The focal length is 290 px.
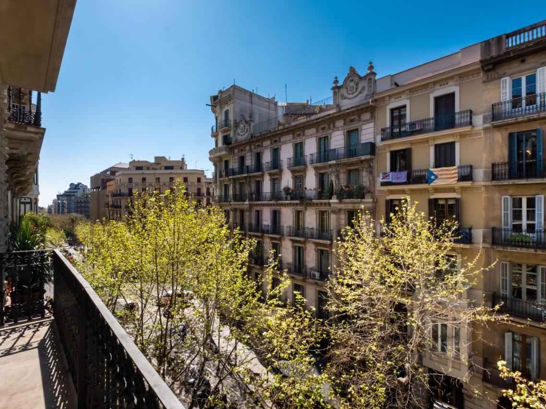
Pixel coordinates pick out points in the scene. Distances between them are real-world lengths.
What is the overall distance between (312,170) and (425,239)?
397 inches

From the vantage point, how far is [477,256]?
13.1m

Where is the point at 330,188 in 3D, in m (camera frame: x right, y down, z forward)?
(3.78, -1.07, 19.52)

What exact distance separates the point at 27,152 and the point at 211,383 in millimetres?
12181

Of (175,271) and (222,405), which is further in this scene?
(175,271)

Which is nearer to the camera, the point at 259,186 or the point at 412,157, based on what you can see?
the point at 412,157

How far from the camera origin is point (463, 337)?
1384cm

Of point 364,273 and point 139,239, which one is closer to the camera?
point 139,239

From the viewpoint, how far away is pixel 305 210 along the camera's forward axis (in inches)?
841

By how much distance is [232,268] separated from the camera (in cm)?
1086

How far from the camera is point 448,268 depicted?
46.5 ft

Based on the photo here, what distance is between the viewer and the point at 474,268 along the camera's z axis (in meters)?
14.1

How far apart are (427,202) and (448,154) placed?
2631 millimetres

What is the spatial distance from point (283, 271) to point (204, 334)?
11.1 m

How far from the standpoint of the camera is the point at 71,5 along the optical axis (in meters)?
2.76

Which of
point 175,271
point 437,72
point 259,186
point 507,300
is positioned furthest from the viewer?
point 259,186

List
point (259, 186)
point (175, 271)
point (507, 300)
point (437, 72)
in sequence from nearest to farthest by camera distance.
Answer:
point (175, 271) < point (507, 300) < point (437, 72) < point (259, 186)

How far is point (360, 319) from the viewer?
1479cm

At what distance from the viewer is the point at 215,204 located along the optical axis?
29.7 meters

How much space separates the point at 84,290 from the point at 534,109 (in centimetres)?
1691

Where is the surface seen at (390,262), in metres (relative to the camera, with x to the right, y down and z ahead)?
(6.04, 2.98, 15.24)

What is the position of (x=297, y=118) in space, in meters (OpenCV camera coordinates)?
(2.26, -8.03, 26.92)

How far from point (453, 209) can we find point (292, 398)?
12.0 meters
